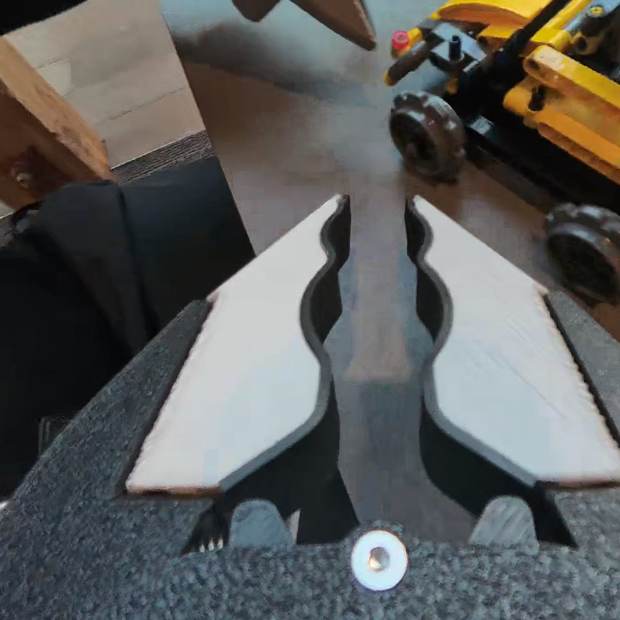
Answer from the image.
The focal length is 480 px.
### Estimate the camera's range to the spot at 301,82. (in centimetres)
24.1 centimetres

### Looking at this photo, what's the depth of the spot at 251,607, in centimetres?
5.3 centimetres

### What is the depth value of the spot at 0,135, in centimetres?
95.9 centimetres

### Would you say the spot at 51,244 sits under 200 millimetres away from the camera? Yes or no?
no

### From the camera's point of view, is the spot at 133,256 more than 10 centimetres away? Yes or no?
yes

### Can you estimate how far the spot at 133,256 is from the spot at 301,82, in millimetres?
151 millimetres

